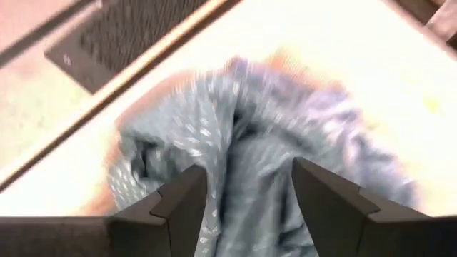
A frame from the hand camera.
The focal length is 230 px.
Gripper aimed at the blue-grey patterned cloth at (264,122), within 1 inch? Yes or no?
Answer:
no
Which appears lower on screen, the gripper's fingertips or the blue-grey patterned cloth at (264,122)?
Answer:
the gripper's fingertips
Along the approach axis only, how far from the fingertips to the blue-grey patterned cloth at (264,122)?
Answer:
191 millimeters
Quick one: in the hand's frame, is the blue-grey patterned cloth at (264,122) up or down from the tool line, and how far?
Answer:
38 millimeters down
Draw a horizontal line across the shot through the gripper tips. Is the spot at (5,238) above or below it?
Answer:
below
